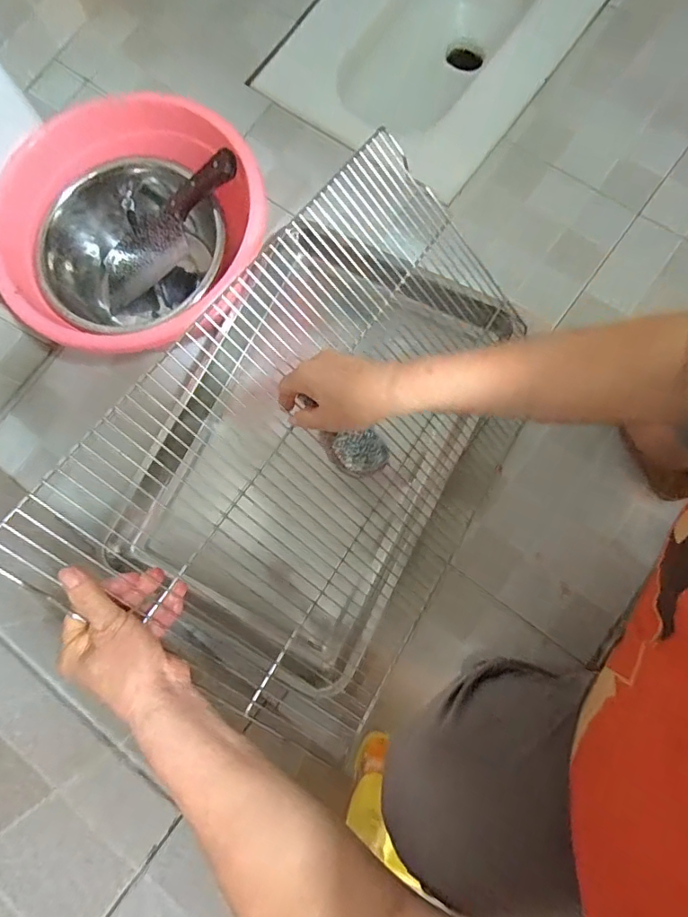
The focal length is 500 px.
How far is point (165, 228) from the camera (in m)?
0.711
